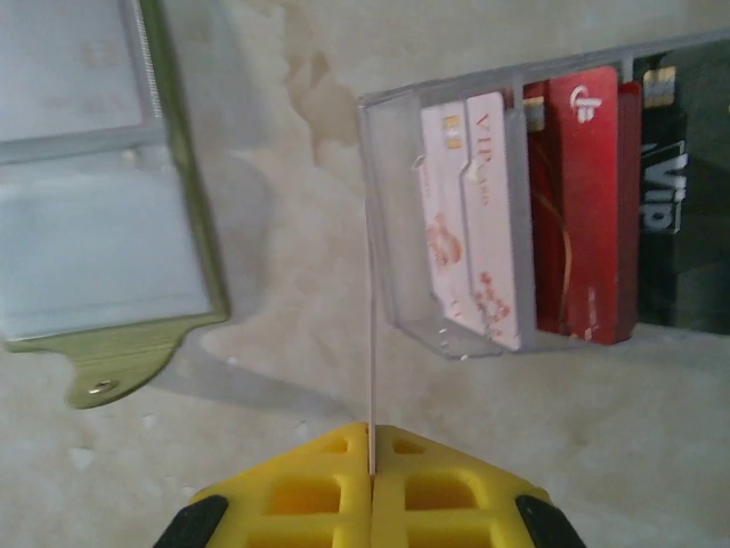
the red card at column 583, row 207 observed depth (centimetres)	15
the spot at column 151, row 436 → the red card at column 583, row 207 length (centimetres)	23
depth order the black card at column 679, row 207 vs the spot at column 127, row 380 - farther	spot at column 127, row 380
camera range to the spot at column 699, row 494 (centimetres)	27
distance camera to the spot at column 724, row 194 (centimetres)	14
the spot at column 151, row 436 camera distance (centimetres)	23
